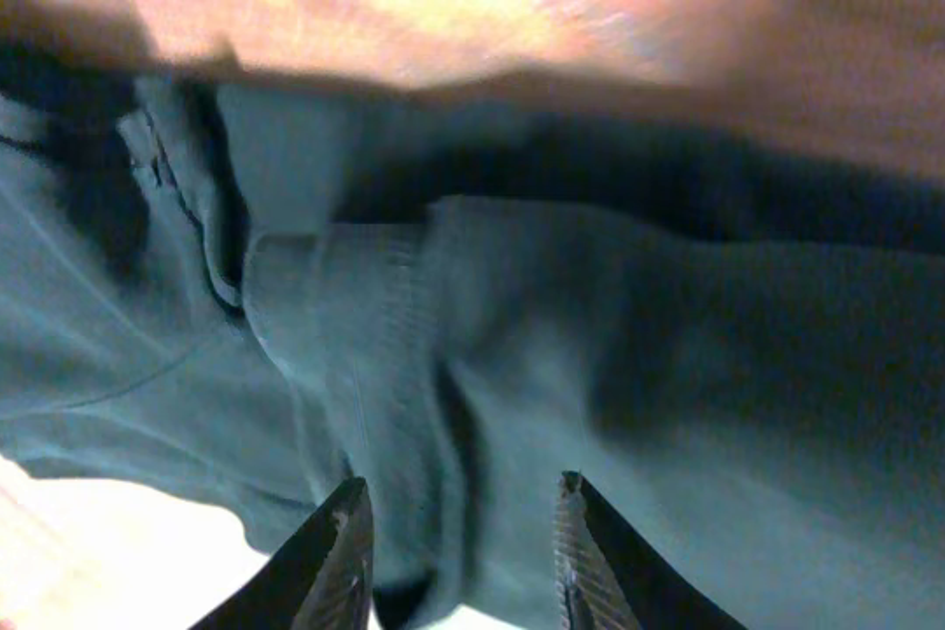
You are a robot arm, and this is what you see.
gripper aim correction toward the dark cloth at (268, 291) (centimetres; use signs: + is left and up): (5, 2)
remaining stroke from the gripper tips to the dark cloth (centimetres): 6
